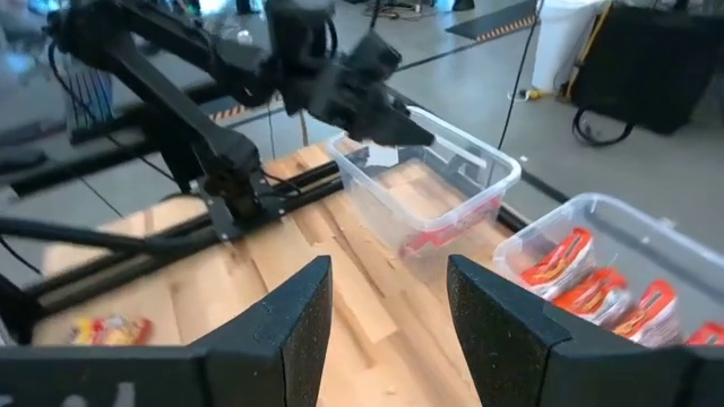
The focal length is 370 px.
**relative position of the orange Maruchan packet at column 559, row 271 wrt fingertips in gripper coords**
Right: 22.0 cm / down: 16.5 cm / forward: 27.3 cm

